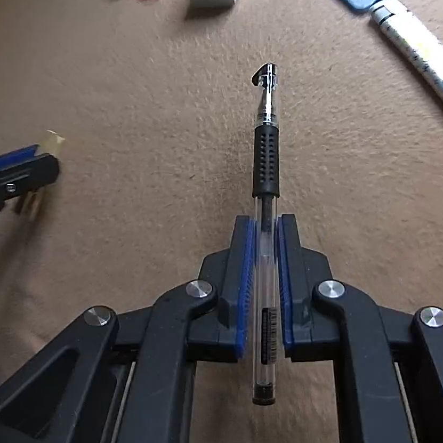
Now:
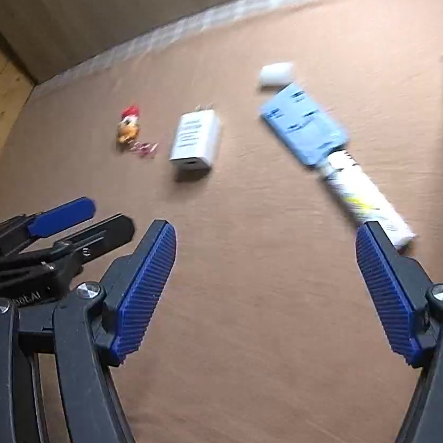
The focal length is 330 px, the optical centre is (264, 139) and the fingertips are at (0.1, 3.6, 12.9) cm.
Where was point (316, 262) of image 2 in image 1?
[364, 105]
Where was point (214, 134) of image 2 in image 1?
out of view
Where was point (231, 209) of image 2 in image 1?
[256, 45]
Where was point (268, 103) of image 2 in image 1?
out of view
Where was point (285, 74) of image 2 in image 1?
out of view
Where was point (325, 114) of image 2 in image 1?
out of view
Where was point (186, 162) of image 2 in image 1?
out of view
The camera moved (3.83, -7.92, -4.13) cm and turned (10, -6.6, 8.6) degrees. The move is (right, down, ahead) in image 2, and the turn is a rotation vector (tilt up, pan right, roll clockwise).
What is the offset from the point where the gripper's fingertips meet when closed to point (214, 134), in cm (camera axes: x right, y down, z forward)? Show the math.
Same point in image 1: out of view, so can't triangulate
Depth by eye ≈ 28.5 cm
Right of the camera = (x - centre x) × depth / focal length = (214 - 264) × 28.5 / 330 = -4.3 cm
Down from the camera = (y - centre y) × depth / focal length = (134 - 139) × 28.5 / 330 = -0.4 cm
Offset = (right, down, depth) - fingertips = (-4.3, -0.4, 28.5) - (0.1, 3.6, 12.9) = (-4.4, -4.0, 15.6) cm
Would the fingertips close on that exact spot? no
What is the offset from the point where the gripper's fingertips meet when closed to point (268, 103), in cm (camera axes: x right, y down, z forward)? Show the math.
Same point in image 1: out of view, so can't triangulate
Depth by eye ≈ 28.4 cm
Right of the camera = (x - centre x) × depth / focal length = (268 - 264) × 28.4 / 330 = 0.3 cm
Down from the camera = (y - centre y) × depth / focal length = (103 - 139) × 28.4 / 330 = -3.1 cm
Offset = (right, down, depth) - fingertips = (0.3, -3.1, 28.4) - (0.1, 3.6, 12.9) = (0.2, -6.7, 15.5) cm
Would the fingertips close on that exact spot? no
